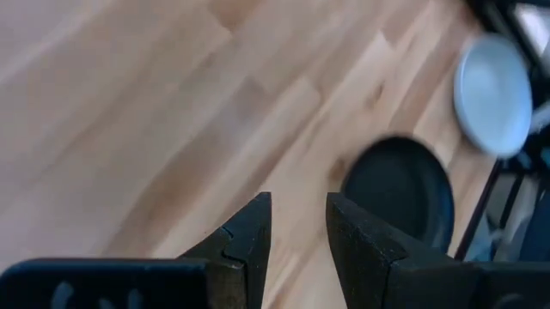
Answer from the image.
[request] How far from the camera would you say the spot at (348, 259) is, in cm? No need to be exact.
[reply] Measured from the camera, the spot at (348, 259) is 8 centimeters away.
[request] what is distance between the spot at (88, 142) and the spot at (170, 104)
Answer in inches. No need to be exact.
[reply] Going straight from the spot at (88, 142) to the spot at (170, 104) covers 3 inches.
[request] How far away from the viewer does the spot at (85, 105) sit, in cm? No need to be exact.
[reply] From the viewpoint of this photo, the spot at (85, 105) is 24 centimeters away.
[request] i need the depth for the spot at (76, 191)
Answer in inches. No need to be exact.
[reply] The spot at (76, 191) lies at roughly 9 inches from the camera.
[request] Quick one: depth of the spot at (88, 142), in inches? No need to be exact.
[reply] The spot at (88, 142) has a depth from the camera of 9 inches.
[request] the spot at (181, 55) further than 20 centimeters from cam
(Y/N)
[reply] Y.
